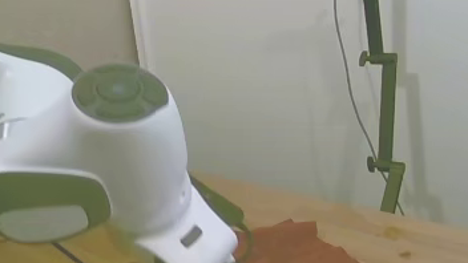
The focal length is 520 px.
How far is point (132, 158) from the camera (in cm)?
38.5
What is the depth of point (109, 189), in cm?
40.5
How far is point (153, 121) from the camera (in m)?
0.384
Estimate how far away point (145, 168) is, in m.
0.393
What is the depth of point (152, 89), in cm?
39.6
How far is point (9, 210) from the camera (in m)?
0.384
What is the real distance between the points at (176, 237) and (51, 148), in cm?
14.4
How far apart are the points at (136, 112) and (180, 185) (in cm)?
9.5
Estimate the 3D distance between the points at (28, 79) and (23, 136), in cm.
7.8
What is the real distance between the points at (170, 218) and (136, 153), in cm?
9.2
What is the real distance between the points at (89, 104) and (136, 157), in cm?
5.2
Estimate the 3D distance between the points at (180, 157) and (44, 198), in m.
0.108
